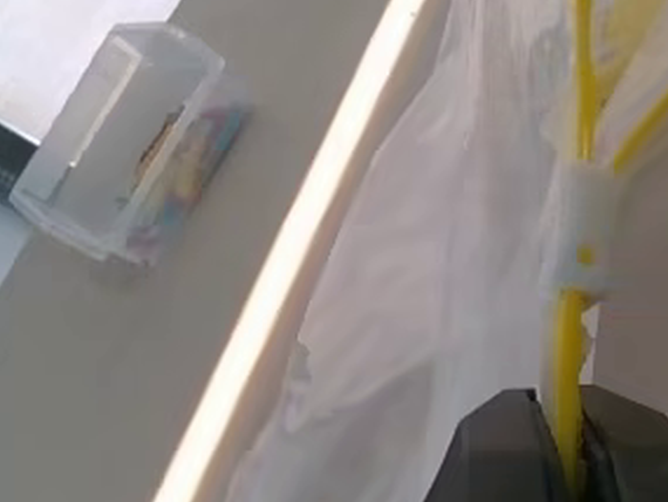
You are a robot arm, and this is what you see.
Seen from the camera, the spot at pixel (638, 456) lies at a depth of 2.9 inches.
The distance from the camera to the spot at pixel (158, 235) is 17.3 inches.
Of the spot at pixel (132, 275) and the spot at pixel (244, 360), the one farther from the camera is the spot at pixel (132, 275).
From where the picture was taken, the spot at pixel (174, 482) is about 13.2 inches away.
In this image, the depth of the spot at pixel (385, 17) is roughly 15.3 inches.
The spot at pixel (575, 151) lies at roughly 3.7 inches from the camera.
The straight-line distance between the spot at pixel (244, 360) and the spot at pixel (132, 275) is 5.8 inches.
